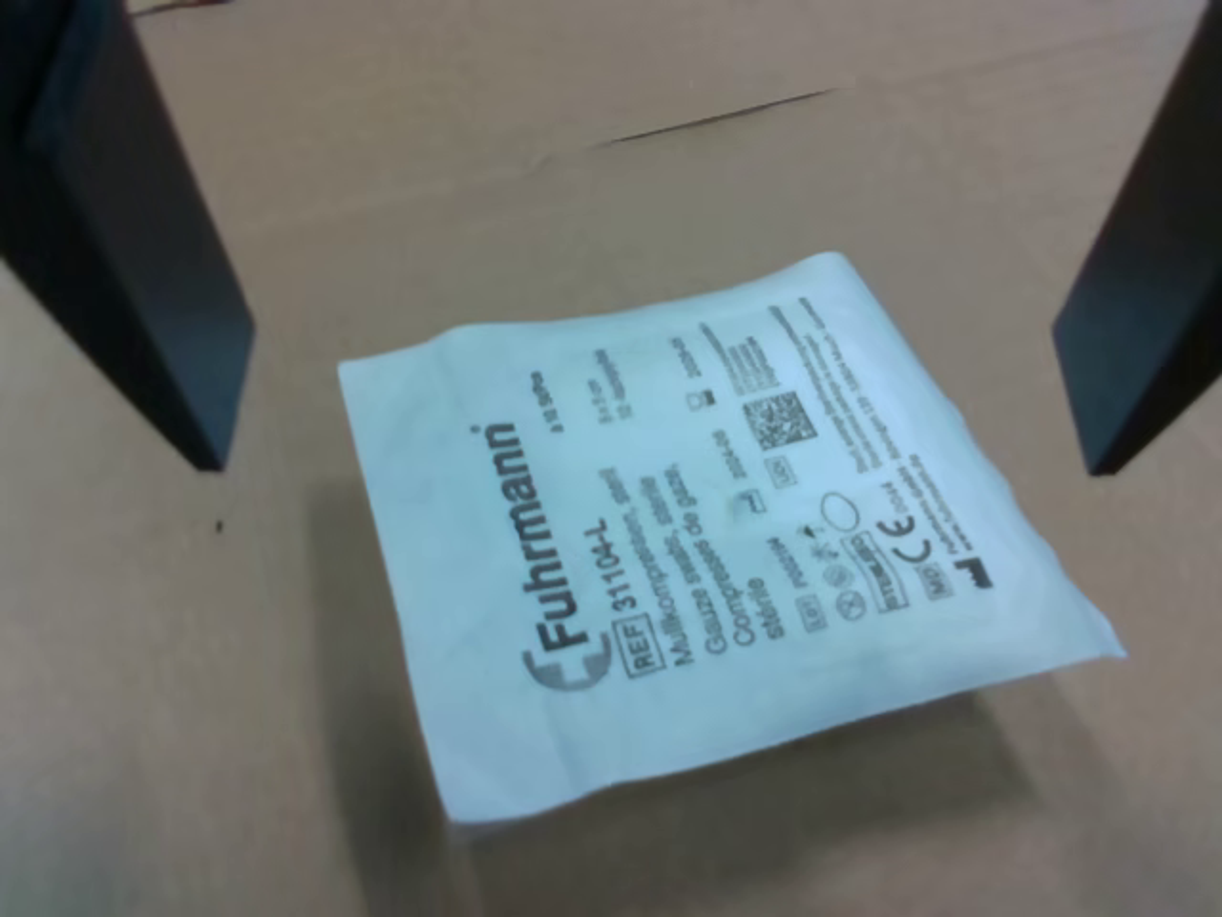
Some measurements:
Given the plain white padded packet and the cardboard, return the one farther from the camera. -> The cardboard is farther.
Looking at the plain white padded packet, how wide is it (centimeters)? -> The plain white padded packet: about 7.7 cm.
